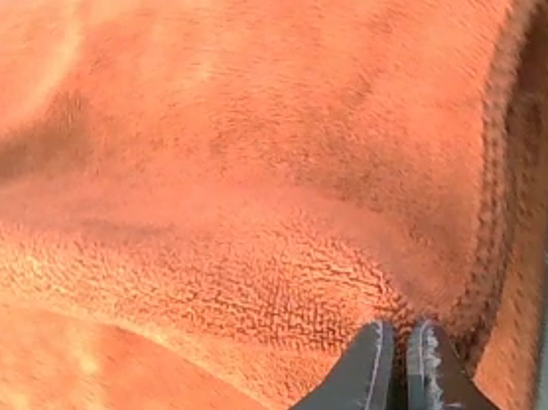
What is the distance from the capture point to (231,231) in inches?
7.34

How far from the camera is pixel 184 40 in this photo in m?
0.244

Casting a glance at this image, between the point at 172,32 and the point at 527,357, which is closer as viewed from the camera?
the point at 527,357

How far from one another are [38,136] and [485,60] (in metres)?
0.142

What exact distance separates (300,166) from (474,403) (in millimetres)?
115

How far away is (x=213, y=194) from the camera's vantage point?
0.676 ft

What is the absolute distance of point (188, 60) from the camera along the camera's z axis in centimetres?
24.0

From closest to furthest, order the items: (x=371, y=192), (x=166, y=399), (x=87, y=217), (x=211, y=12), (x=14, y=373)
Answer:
1. (x=371, y=192)
2. (x=87, y=217)
3. (x=211, y=12)
4. (x=166, y=399)
5. (x=14, y=373)

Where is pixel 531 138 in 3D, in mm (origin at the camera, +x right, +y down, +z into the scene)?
(67, -18, 197)

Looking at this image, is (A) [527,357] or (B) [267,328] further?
(A) [527,357]

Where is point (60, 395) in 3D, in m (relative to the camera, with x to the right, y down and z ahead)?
(-0.077, 0.070, 0.295)

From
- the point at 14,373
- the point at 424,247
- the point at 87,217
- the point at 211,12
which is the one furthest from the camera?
the point at 14,373

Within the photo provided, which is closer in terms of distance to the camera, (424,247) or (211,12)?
(424,247)

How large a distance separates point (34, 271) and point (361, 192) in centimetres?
8.4

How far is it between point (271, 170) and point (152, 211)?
32 mm

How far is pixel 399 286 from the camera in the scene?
0.156 metres

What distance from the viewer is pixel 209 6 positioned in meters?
0.244

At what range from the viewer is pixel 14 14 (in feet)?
0.941

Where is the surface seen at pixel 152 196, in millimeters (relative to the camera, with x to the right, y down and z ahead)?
(-31, -2, 216)

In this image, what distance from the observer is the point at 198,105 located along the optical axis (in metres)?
0.232

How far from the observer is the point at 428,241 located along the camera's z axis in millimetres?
171

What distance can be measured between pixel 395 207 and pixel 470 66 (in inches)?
1.59

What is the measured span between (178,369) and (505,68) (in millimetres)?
152
